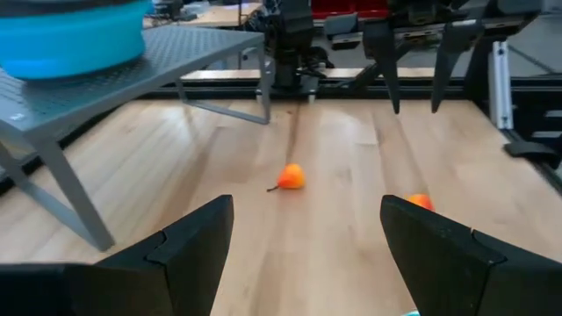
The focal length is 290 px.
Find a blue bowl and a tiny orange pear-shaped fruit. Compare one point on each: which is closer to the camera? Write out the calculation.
Blue bowl: pixel (59, 45), depth ≈ 25.6 cm
Tiny orange pear-shaped fruit: pixel (291, 176), depth ≈ 36.0 cm
Comparison: 25.6 < 36.0
Closer to the camera: blue bowl
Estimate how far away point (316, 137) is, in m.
0.471
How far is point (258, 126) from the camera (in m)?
0.513
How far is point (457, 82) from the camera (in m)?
0.568
